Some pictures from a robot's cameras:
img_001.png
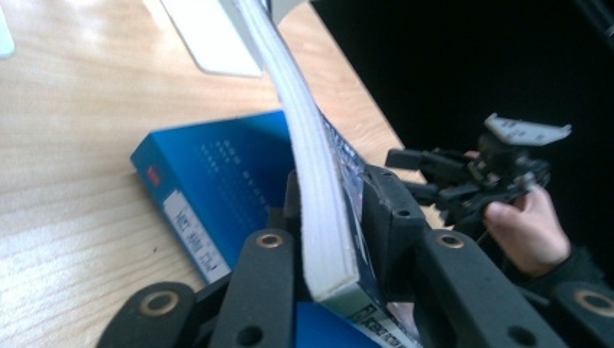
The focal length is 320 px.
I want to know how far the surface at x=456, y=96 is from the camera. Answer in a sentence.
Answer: It's about 44 inches away.
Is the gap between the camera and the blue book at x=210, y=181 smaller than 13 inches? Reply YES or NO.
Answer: YES
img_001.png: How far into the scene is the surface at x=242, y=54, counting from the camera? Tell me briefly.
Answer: Approximately 14 inches.
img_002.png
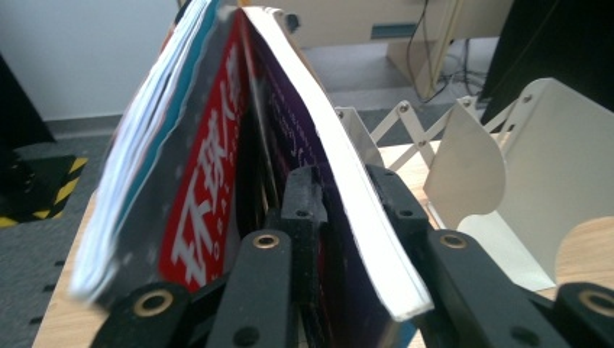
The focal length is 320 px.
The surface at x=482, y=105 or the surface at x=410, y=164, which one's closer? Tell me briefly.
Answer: Looks like the surface at x=410, y=164.
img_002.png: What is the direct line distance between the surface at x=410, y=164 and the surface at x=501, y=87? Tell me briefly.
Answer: 48 inches or so.
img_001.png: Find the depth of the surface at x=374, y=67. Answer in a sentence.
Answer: It's 51 inches away.
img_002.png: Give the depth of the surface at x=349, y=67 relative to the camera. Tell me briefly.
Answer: Depth: 78 inches.
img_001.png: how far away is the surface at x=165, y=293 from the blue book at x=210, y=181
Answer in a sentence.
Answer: That's roughly 5 inches.
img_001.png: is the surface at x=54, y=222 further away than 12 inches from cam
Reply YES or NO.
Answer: NO
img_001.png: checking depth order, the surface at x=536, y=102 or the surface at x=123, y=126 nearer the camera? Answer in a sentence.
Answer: The surface at x=123, y=126 is closest.
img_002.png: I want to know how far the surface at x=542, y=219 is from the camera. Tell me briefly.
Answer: About 13 inches.
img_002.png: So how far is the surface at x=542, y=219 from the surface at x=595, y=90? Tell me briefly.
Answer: roughly 54 inches
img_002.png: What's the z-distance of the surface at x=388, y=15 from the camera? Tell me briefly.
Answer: Approximately 55 inches.
